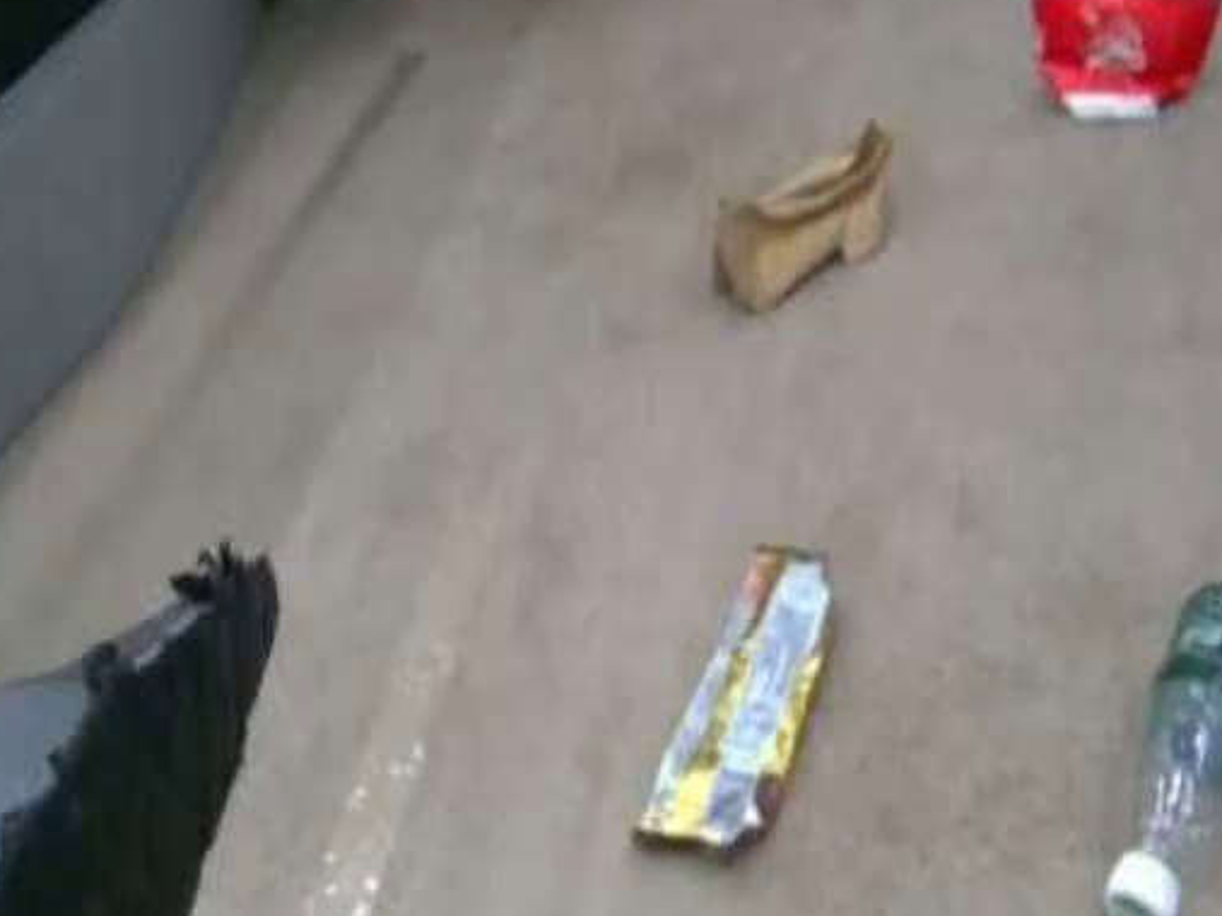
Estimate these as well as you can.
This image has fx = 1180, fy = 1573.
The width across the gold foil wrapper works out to 6.7 cm.
